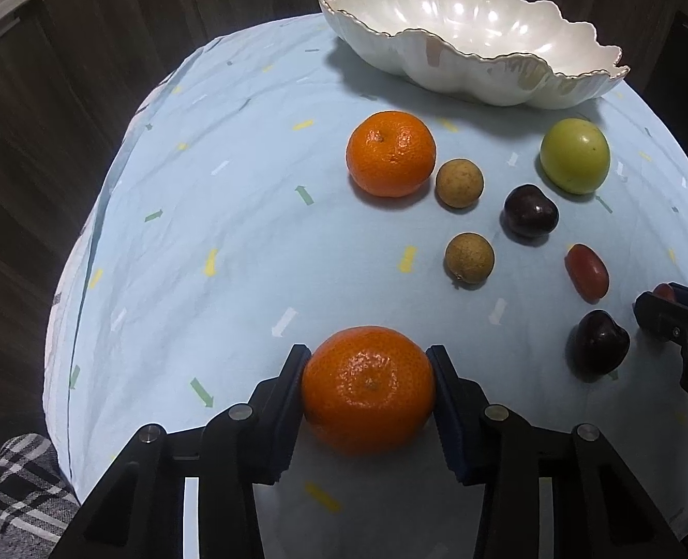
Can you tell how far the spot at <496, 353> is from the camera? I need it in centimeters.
12.3 centimeters.
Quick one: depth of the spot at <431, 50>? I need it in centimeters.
14.4 centimeters.
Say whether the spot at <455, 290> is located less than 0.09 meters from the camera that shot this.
No.
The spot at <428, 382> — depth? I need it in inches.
3.7 inches.
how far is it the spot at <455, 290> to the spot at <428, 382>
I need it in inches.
2.3 inches.
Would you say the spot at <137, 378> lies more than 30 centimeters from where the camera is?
No.
